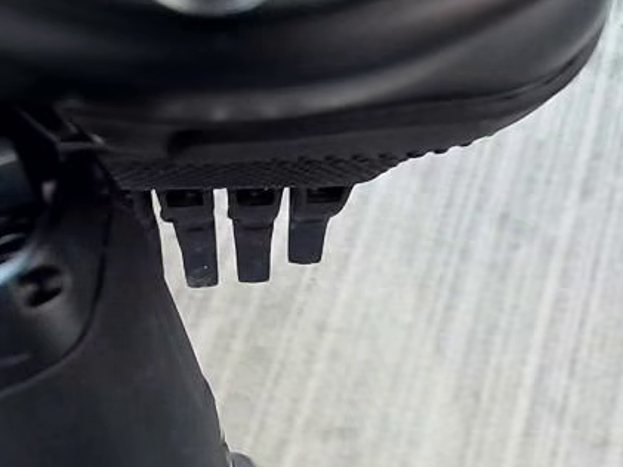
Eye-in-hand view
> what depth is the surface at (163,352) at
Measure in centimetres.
7.0 cm
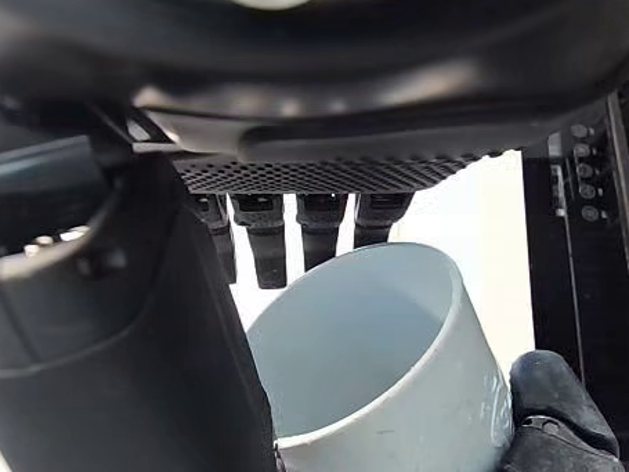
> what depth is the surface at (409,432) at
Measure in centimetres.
10.1 cm
